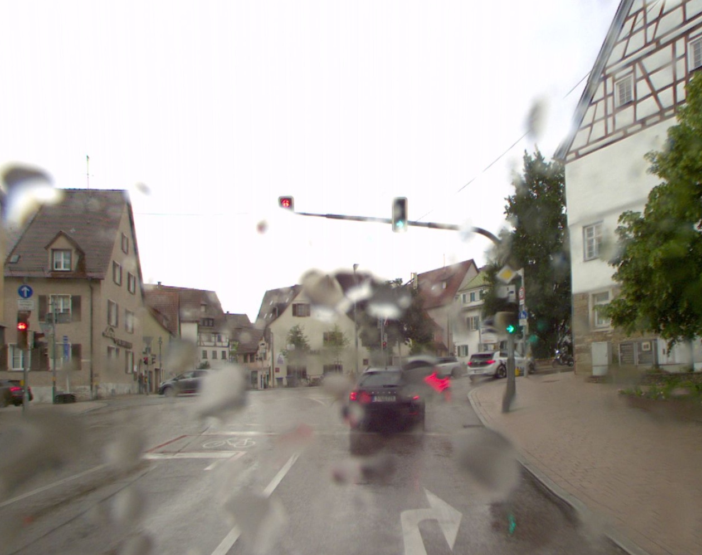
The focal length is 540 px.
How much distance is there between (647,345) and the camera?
20.5m

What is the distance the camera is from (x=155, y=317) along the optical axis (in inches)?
2248

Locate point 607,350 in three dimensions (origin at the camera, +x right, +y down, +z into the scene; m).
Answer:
(10.80, 3.08, 22.17)

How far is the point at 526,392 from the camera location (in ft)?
63.0

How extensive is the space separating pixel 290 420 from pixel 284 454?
5.34 m

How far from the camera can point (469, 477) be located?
7171mm

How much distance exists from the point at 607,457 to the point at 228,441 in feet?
23.4

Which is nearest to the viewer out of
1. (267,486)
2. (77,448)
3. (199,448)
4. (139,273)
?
(267,486)

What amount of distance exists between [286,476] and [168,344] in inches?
2087

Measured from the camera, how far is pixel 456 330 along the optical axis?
221ft

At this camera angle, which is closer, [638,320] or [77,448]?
[77,448]

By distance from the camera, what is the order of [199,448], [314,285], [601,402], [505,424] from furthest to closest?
[314,285]
[601,402]
[505,424]
[199,448]

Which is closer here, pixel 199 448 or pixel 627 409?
pixel 199 448

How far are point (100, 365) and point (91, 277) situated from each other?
573 cm

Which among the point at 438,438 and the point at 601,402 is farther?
the point at 601,402

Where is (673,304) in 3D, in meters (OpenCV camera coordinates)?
(8.05, 0.69, 13.29)

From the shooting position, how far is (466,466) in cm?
802

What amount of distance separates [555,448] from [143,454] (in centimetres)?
729

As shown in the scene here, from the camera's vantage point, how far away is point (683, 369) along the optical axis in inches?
755

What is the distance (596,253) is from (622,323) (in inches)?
405

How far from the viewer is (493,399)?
58.6ft

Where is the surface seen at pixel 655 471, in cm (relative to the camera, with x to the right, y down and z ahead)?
(408, 254, 678)

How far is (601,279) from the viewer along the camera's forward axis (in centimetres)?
2353
